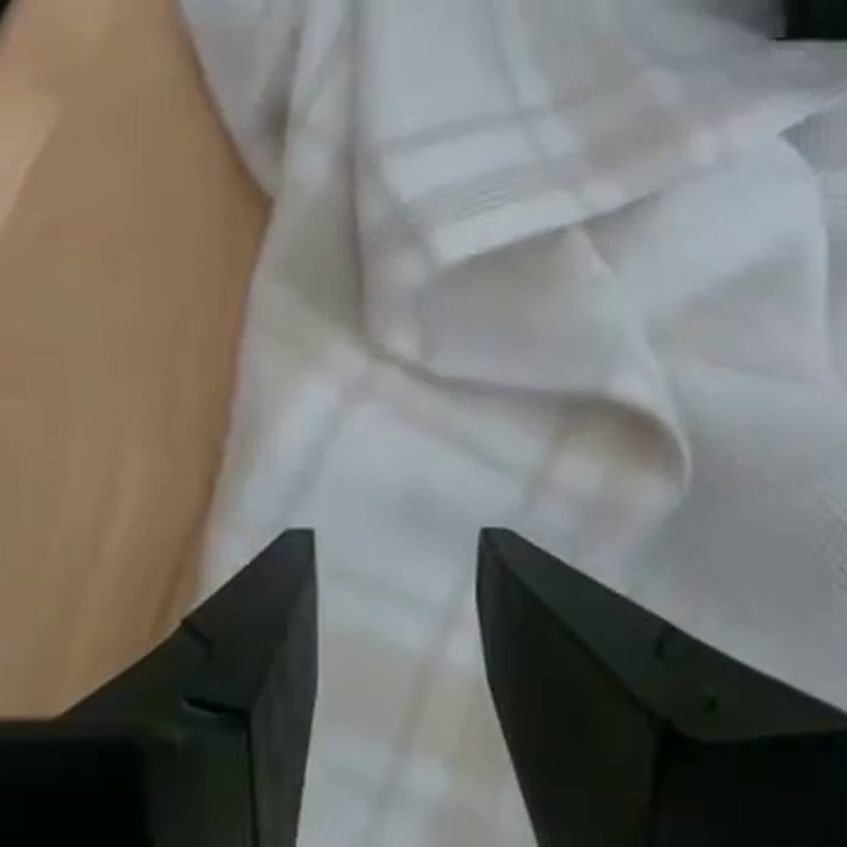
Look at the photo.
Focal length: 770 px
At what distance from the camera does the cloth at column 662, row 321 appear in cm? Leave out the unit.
17.0
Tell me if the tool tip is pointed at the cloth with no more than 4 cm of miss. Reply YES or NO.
NO.
